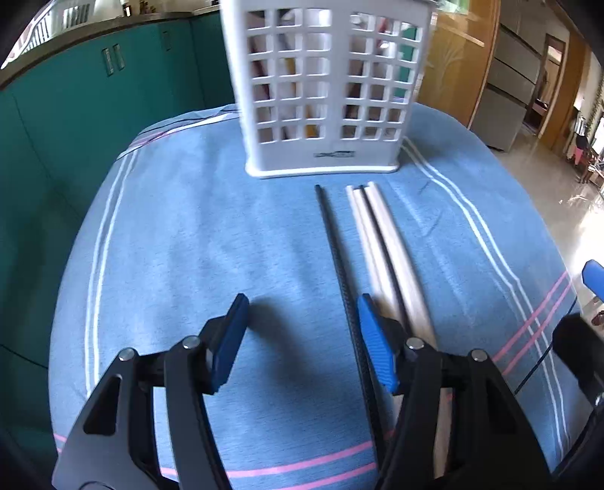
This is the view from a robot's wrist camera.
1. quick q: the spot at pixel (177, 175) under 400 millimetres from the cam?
Yes
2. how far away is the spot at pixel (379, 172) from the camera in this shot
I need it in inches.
7.5
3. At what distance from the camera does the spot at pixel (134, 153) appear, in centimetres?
22.5
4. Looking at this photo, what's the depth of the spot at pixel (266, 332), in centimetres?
11.6
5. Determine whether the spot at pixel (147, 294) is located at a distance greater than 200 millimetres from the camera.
No
